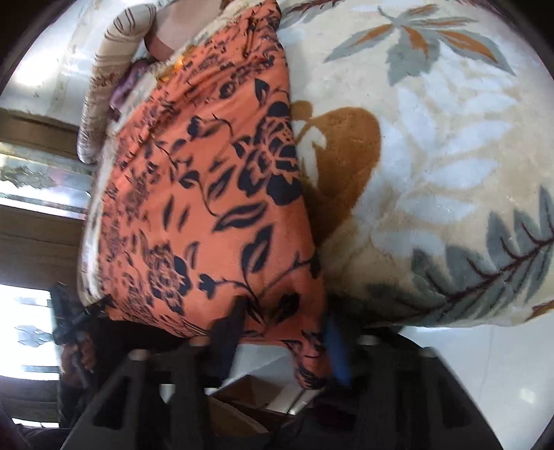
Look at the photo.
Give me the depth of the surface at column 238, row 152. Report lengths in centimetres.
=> 11.8cm
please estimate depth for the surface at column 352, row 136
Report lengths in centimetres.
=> 9.0cm
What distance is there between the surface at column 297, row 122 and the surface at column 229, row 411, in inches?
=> 13.4in
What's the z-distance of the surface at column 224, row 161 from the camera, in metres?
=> 0.124m
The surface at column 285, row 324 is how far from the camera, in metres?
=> 0.107m
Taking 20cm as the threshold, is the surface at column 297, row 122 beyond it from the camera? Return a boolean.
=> false
